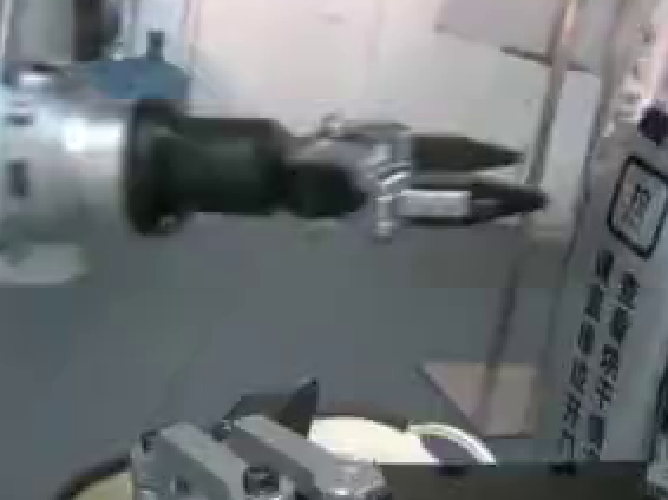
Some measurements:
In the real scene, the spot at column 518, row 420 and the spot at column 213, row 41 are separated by 2.46m, point to point.
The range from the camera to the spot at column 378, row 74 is 3.36m.
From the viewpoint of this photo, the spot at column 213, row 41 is 3.38m away.
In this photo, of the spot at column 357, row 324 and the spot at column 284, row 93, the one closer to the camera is the spot at column 357, row 324.
